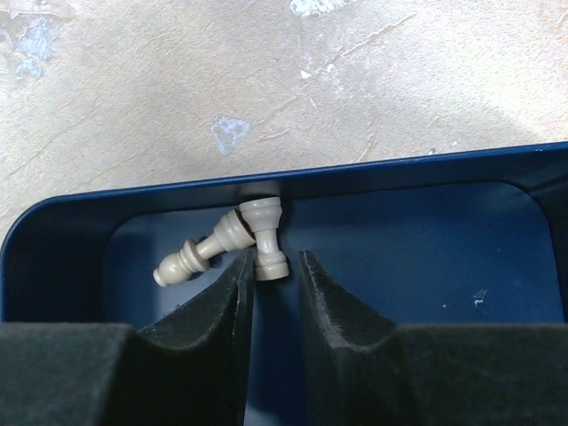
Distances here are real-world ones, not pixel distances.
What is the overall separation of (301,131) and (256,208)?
43 millimetres

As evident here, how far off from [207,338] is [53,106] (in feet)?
0.545

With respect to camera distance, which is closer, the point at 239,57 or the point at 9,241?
the point at 9,241

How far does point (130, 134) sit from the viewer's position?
17.5 centimetres

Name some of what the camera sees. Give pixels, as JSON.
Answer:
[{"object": "dark blue tray", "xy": [428, 173]}]

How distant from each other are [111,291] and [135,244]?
0.073 ft

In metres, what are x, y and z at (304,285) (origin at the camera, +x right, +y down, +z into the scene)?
(0.006, 0.021, 0.112)

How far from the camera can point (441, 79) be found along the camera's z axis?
6.40 inches

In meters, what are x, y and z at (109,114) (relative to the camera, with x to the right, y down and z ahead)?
(-0.081, -0.046, 0.177)

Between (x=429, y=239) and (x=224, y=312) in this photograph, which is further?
(x=429, y=239)

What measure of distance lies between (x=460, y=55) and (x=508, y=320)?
10.9 centimetres

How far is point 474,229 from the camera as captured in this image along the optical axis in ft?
0.495

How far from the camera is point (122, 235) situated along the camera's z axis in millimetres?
165

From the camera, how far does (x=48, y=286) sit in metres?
0.128

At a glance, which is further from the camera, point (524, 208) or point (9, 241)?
point (524, 208)

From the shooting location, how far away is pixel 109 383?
0.033 metres

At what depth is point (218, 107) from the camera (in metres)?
0.172

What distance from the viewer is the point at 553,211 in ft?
0.464
